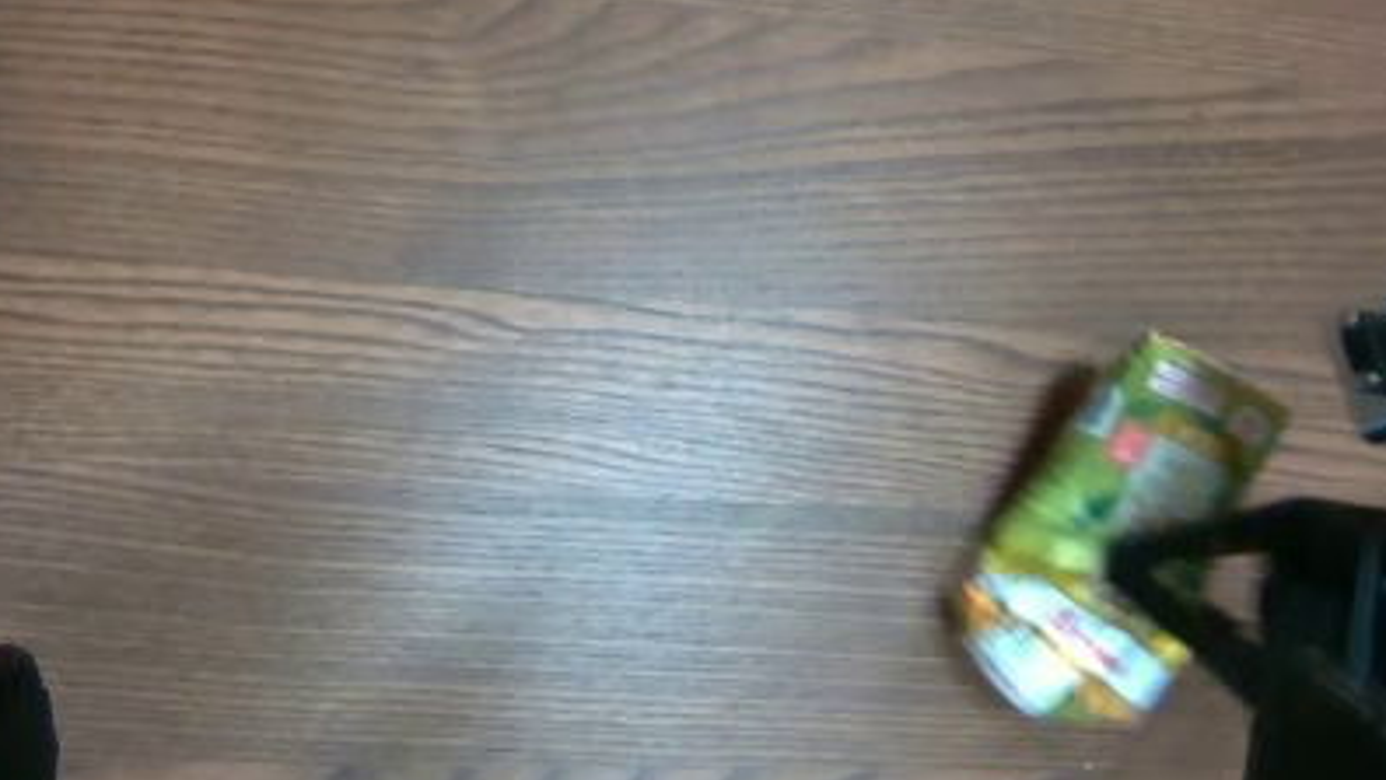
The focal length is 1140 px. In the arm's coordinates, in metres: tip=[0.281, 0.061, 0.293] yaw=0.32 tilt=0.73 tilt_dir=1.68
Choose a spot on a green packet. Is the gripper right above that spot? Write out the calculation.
Green packet: pixel (1167, 445)
Going straight down, the gripper lands at: (459, 627)
Offset right in the image ≈ 0.240 m
Offset up in the image ≈ 0.065 m
Image right, in the arm's axes = (cos(yaw), sin(yaw)) = (cos(0.32), sin(0.32)) = (0.949, 0.315)
Image up, in the arm's axes = (-sin(yaw), cos(yaw)) = (-0.315, 0.949)
Move = offset right * image right + offset up * image up = 0.240 * (0.949, 0.315) + 0.065 * (-0.315, 0.949) = (0.207, 0.137) m
New position = tip + move = (0.281, 0.061) + (0.207, 0.137) = (0.488, 0.198) m
Distance to move = sqrt(0.207^2 + 0.137^2) = 0.248 m
Lined up (within 0.02 m)? 0.248 >= 0.02, so no
